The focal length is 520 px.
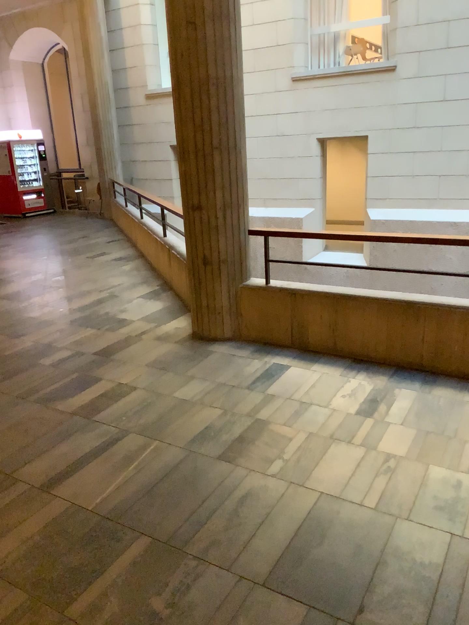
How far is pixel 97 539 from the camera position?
86.8 inches

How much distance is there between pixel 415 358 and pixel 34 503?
2.57 metres

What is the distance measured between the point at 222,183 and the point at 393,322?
5.40ft

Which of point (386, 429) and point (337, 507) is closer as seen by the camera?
point (337, 507)

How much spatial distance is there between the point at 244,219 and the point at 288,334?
990 mm

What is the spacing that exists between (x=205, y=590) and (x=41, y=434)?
5.03ft

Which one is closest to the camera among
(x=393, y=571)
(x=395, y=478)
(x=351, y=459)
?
(x=393, y=571)

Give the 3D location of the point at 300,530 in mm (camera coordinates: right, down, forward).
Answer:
(284, 952, 2199)

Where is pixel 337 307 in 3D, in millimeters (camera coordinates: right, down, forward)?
(770, 15, 3848)

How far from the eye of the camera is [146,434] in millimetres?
2988

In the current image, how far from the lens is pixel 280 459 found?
8.85ft

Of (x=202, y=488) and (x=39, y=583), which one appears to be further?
(x=202, y=488)

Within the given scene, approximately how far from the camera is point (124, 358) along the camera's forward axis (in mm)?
4031

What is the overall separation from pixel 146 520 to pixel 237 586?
0.55m

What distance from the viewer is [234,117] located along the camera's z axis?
155 inches

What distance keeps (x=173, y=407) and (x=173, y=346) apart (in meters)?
1.00

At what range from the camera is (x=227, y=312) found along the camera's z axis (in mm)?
4270

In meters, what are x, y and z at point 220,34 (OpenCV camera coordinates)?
(-0.09, -1.89, 3.61)

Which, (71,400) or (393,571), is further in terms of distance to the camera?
(71,400)

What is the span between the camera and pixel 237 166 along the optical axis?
13.2ft

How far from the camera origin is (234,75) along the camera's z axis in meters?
3.82

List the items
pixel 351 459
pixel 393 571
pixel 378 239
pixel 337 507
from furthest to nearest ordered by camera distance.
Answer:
pixel 378 239 > pixel 351 459 > pixel 337 507 > pixel 393 571

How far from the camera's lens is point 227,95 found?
3.83 metres
